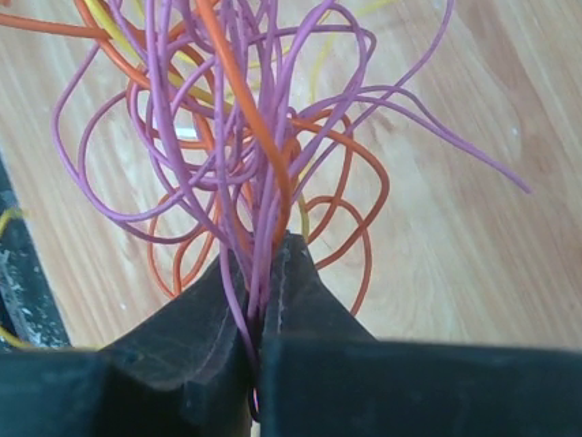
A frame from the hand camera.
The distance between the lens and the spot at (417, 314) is 27.9 cm.
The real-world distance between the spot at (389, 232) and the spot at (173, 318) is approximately 20.1 cm.
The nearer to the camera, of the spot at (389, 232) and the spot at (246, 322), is the spot at (246, 322).
